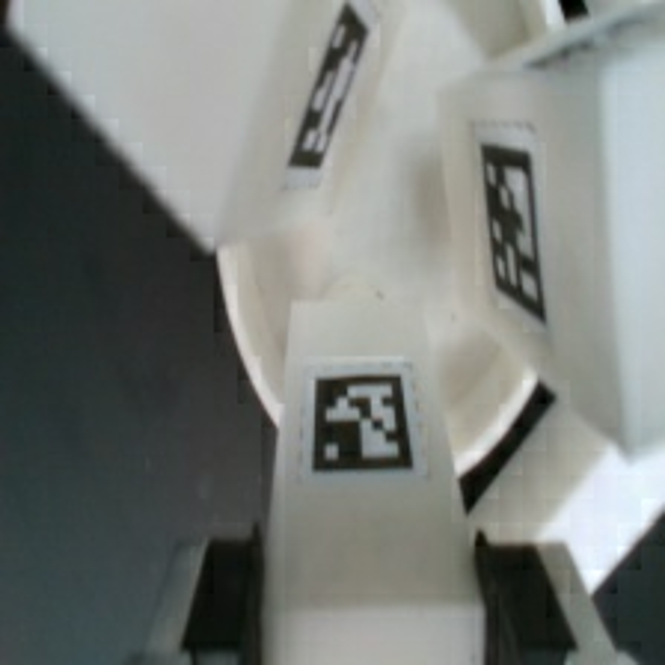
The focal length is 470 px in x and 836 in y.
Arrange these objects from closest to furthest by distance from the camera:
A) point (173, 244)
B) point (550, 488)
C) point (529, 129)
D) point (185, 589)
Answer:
point (185, 589)
point (529, 129)
point (550, 488)
point (173, 244)

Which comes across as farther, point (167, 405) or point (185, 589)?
point (167, 405)

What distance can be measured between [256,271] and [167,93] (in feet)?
0.304

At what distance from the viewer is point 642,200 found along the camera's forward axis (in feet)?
0.237

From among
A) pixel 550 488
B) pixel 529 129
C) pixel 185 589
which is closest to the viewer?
pixel 185 589

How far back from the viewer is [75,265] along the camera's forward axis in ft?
0.566

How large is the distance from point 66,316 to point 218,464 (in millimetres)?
64

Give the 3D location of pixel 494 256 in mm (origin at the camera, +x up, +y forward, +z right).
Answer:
(10, 117, 39)

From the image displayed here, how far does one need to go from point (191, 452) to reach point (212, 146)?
4.83 inches

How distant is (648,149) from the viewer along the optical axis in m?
0.071

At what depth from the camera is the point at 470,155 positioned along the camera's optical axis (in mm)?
120

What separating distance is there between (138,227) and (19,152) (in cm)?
4.4

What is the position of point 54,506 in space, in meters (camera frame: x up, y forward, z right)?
(-0.041, 0.190, -0.114)

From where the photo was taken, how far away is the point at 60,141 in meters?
0.165

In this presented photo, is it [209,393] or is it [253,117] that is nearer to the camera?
[253,117]

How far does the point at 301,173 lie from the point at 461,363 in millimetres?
83

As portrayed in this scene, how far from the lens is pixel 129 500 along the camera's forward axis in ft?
0.613

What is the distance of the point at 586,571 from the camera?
5.64 inches

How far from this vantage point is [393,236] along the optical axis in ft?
0.517

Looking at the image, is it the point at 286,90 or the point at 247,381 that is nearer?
the point at 286,90

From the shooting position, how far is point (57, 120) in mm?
164

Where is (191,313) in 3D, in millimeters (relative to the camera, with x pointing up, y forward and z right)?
(3, 172, -53)
